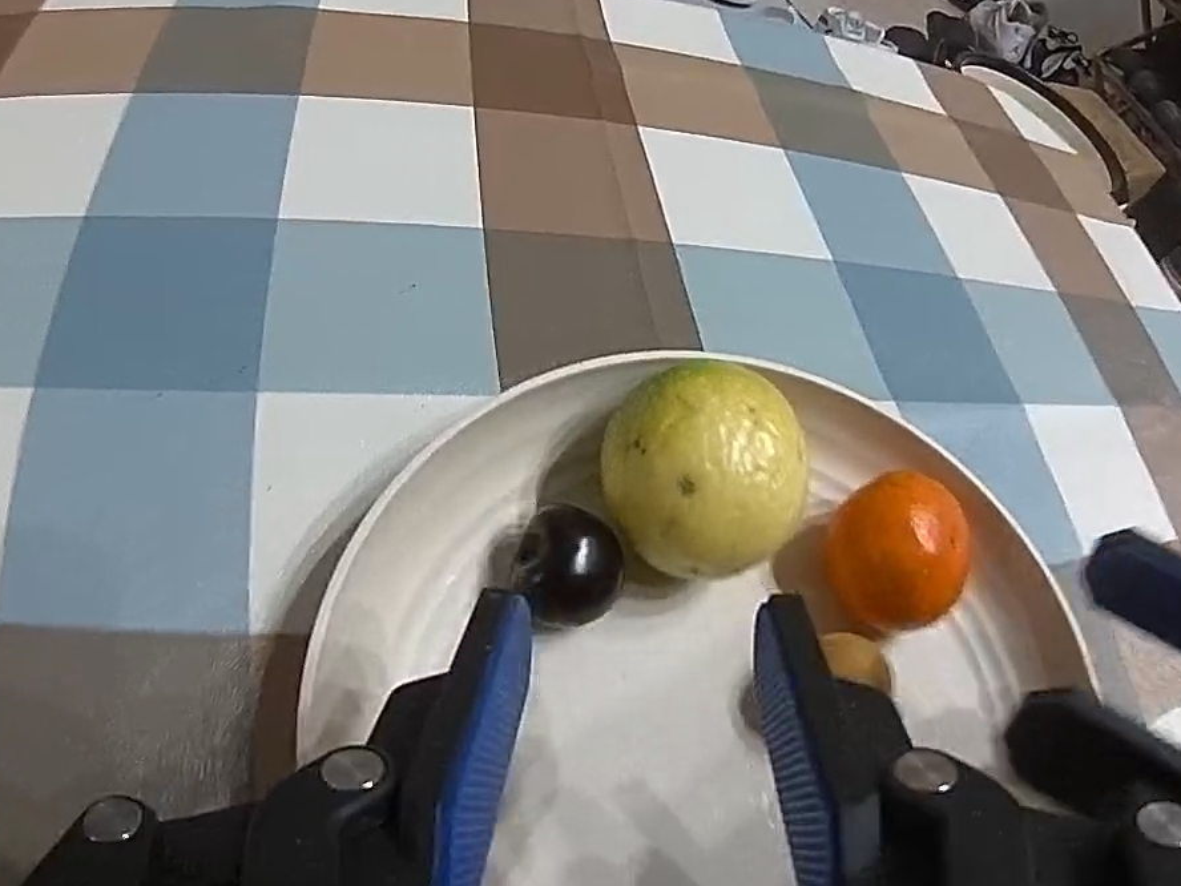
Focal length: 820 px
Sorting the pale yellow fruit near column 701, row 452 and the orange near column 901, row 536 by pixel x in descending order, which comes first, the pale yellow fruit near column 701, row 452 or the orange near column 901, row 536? the orange
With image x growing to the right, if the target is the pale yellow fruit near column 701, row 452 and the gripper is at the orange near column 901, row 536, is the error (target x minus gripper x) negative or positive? negative
